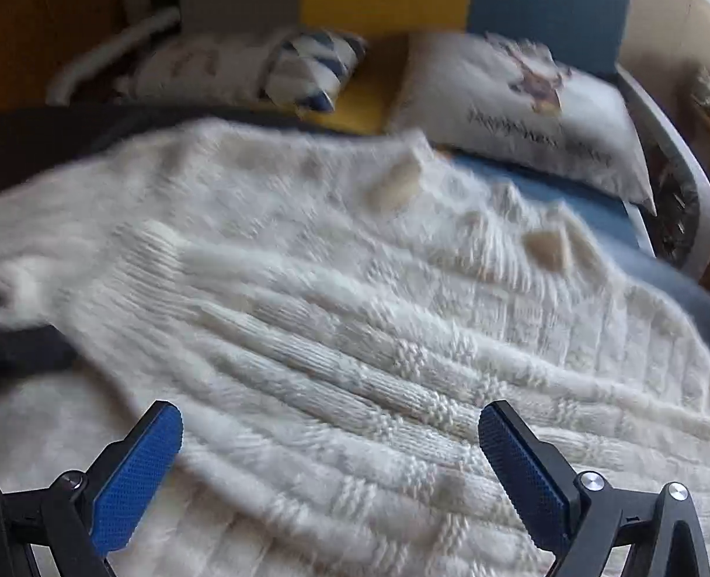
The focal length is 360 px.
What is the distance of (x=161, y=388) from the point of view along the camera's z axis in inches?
4.71

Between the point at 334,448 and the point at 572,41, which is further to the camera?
the point at 572,41

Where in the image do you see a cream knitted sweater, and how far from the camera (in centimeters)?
[362,356], 13.5 centimeters

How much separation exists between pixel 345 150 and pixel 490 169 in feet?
1.363

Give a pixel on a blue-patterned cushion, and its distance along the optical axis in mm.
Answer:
(316, 62), 542 mm

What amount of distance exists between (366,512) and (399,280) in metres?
0.099

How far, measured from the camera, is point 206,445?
0.365 feet

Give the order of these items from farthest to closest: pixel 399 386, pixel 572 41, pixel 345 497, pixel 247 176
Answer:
1. pixel 572 41
2. pixel 247 176
3. pixel 399 386
4. pixel 345 497

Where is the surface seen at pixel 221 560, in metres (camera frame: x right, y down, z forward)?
(-0.047, 0.099, 0.096)

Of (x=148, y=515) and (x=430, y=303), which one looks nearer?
(x=148, y=515)

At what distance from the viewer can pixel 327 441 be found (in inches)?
4.56

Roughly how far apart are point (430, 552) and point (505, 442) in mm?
50

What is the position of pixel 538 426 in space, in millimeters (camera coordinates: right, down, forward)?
(77, 56, 127)

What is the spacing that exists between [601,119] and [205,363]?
70.2cm

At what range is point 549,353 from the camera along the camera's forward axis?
0.149m

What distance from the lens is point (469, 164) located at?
21.05 inches

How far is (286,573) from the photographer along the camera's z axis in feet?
0.317

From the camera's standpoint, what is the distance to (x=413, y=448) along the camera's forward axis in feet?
0.384

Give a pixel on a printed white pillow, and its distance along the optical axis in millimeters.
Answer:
(527,98), 497 millimeters

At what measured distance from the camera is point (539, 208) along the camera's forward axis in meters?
0.200
